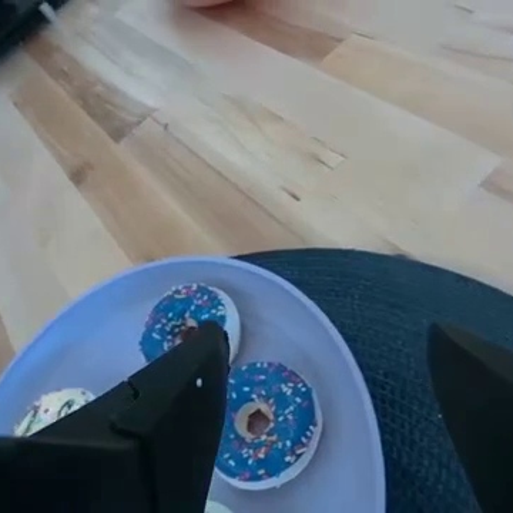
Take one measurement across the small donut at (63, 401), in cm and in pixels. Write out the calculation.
True size: about 3.5 cm
Edge pixels: (15, 426), (85, 389)
Size in pixels = sqrt((85 - 15)^2 + (426 - 389)^2) = 79 px
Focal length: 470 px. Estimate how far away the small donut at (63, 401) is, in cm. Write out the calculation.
Depth = focal length * true size / size in pixels = 470 * 3.5 / 79 = 20.8 cm
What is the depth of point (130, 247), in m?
0.283
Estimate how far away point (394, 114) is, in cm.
26.5
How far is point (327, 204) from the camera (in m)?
0.248
